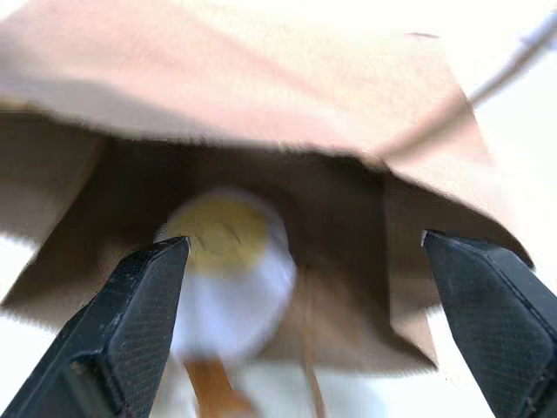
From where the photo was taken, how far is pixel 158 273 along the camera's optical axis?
0.257 feet

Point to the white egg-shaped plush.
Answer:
(231,279)

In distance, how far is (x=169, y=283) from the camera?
0.086 m

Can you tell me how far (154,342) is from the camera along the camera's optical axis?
0.074m

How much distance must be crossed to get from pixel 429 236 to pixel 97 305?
0.088 metres

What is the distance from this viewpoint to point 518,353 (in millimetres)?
63

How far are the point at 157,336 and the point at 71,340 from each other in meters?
0.020

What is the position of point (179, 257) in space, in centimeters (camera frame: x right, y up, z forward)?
(-2.6, -1.3, 9.5)

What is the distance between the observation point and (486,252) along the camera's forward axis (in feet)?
0.246

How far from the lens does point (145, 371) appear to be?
69 mm

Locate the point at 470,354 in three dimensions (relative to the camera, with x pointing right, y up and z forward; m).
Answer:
(0.045, -0.034, 0.079)

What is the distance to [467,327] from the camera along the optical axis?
7.9 centimetres

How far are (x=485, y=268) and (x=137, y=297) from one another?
0.236 feet

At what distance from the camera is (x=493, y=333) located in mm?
70
